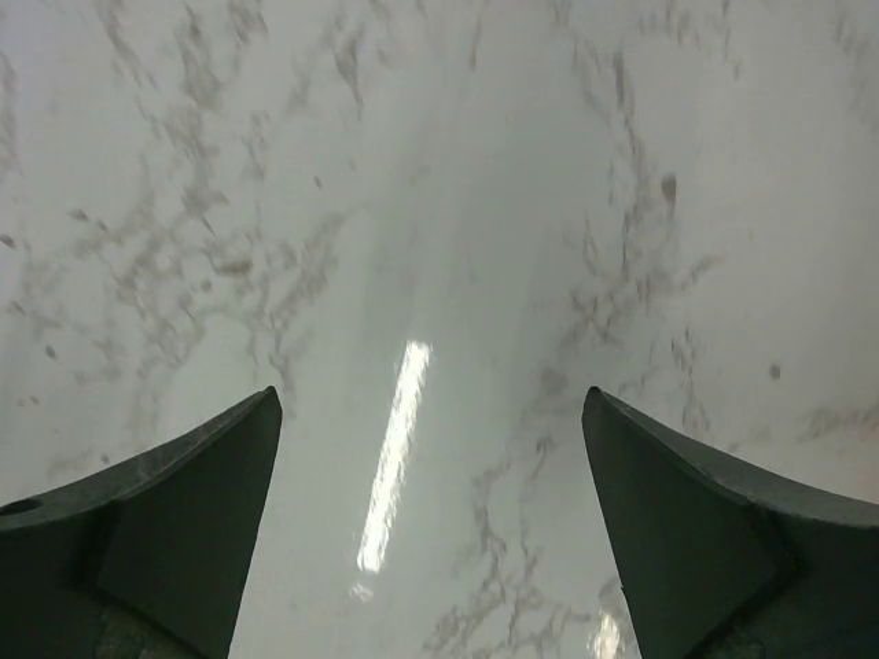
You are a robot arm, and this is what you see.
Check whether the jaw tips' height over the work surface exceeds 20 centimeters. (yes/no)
no
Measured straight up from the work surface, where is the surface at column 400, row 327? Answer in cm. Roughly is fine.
0
